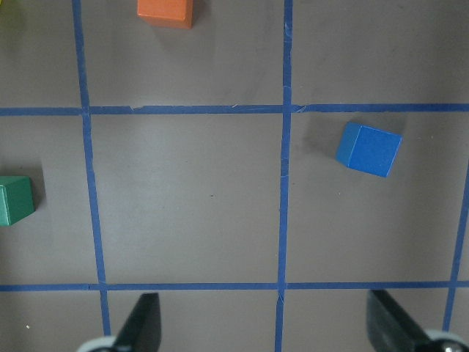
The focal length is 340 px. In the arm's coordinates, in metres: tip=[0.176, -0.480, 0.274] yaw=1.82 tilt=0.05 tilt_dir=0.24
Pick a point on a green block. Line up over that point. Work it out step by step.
Green block: pixel (17, 205)
Where the gripper would land: (245, 186)
Error right in the picture ≈ -0.275 m
Error up in the picture ≈ -0.011 m
Picture right, in the arm's axes = (cos(yaw), sin(yaw)) = (cos(1.82), sin(1.82)) = (-0.247, 0.969)
Picture up, in the arm's axes = (-sin(yaw), cos(yaw)) = (-0.969, -0.247)
Move = error right × picture right + error up × picture up = -0.275 × (-0.247, 0.969) + (-0.011) × (-0.969, -0.247) = (0.079, -0.264) m
Goal = tip + move = (0.176, -0.480) + (0.079, -0.264) = (0.255, -0.744) m
Length of the move = √(0.079² + (-0.264)²) = 0.276 m
Lined up before moving (within 0.02 m)? 0.276 ≥ 0.02, so no
